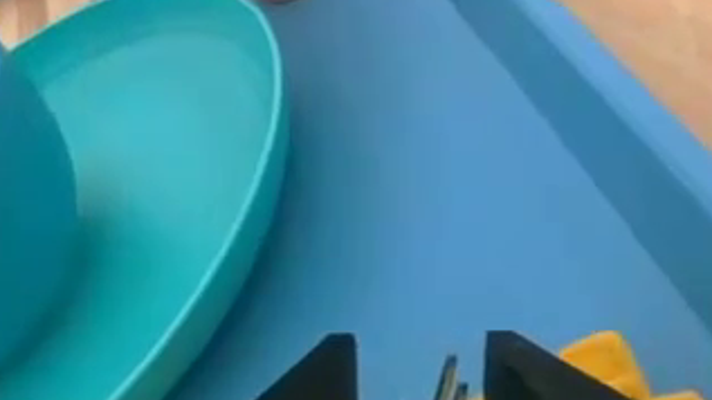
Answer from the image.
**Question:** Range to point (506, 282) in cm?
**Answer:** 19.8 cm

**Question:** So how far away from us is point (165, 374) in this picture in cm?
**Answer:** 20.0 cm

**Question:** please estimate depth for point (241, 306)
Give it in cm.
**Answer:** 23.8 cm

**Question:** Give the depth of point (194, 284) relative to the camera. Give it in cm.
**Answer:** 24.8 cm

